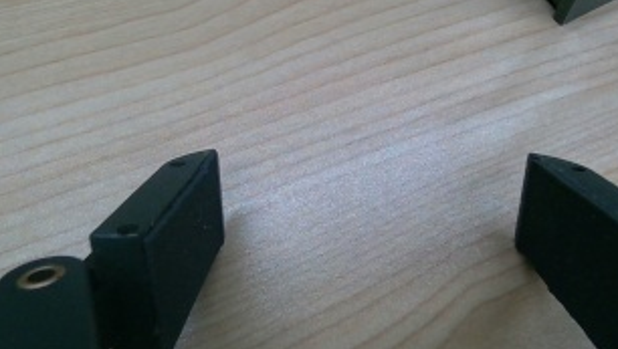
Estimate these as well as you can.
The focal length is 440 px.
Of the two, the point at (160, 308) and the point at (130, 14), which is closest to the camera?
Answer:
point at (160, 308)
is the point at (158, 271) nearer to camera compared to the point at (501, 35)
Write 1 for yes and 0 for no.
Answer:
1
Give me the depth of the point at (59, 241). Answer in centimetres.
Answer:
11.1
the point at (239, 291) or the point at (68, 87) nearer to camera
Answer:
point at (239, 291)
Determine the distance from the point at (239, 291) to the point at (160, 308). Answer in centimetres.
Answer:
3.9
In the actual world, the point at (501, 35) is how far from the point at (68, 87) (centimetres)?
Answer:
13.4
